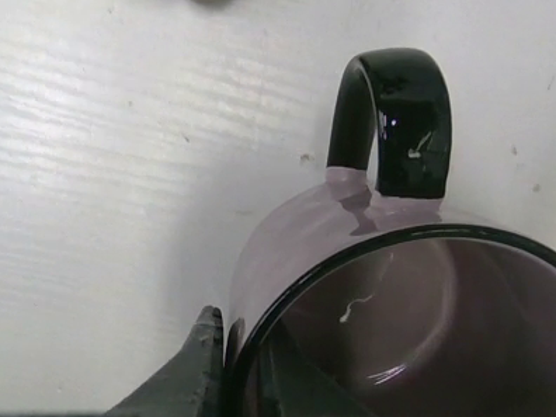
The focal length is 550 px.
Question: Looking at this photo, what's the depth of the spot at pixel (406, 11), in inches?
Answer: 8.0 inches or so.

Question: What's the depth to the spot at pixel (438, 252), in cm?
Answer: 17.7 centimetres.

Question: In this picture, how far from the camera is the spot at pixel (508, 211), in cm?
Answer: About 21.1 centimetres.

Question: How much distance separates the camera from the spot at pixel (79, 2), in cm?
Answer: 19.6 centimetres from the camera.

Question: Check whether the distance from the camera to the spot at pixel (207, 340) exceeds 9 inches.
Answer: no

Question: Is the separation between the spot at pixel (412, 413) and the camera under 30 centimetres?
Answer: yes

